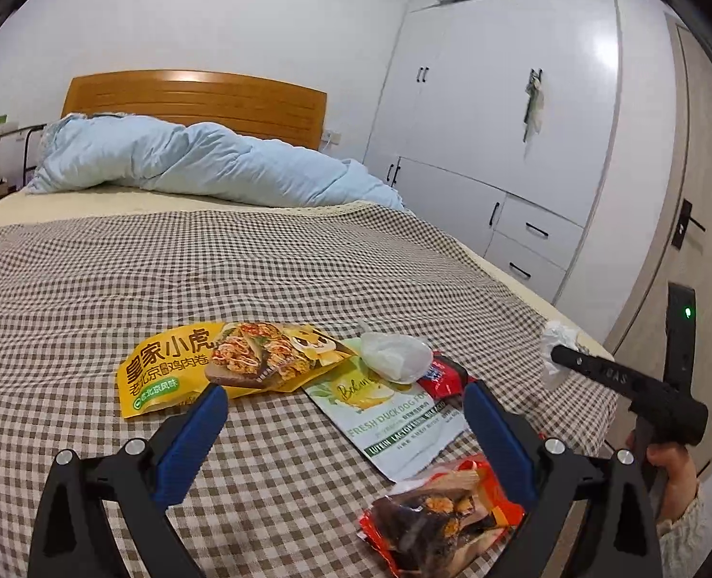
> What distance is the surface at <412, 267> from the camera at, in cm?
62.4 cm
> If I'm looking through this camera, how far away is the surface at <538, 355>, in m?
0.431 m
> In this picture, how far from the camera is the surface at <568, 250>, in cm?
101.0 cm
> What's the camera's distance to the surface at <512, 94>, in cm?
108.4 cm
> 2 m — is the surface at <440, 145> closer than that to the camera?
yes
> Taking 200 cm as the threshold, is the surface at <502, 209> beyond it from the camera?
no
